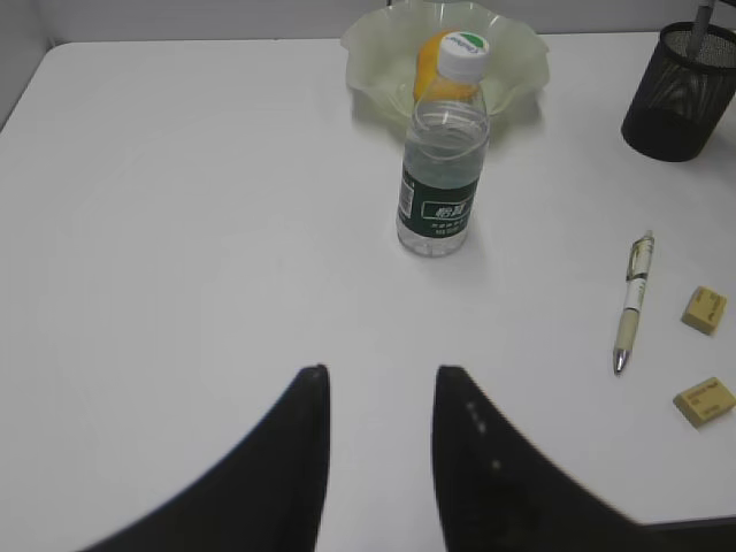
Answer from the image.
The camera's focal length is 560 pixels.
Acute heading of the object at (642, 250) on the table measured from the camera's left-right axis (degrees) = 66
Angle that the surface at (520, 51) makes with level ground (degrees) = 55
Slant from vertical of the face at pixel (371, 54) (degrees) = 29
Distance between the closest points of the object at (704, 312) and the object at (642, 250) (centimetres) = 2.7
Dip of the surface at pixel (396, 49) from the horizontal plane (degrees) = 62
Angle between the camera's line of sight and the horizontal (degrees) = 50
